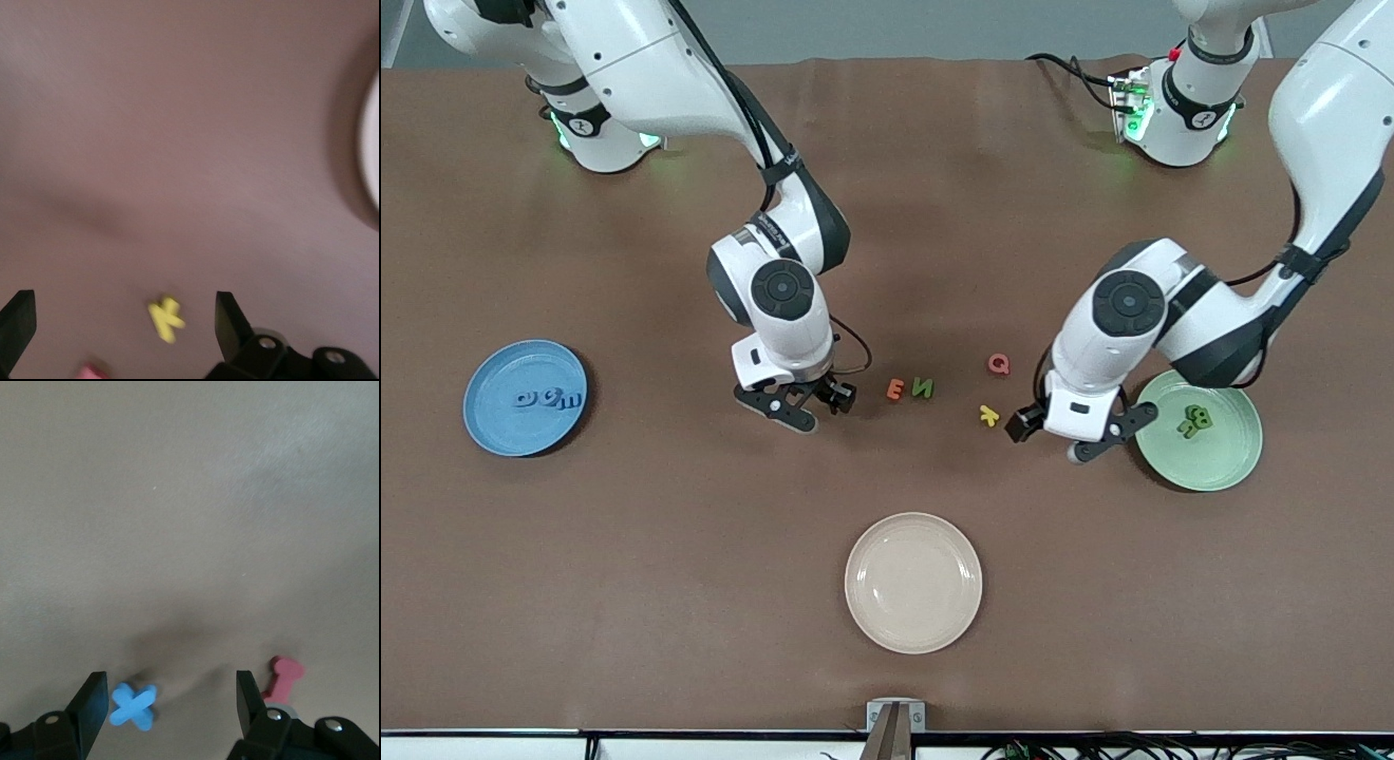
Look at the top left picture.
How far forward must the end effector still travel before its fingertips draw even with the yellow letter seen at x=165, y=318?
Roughly 84 mm.
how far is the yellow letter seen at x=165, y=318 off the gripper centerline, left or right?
Right by 27 mm.
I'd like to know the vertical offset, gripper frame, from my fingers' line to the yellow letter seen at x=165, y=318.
Down by 49 mm.
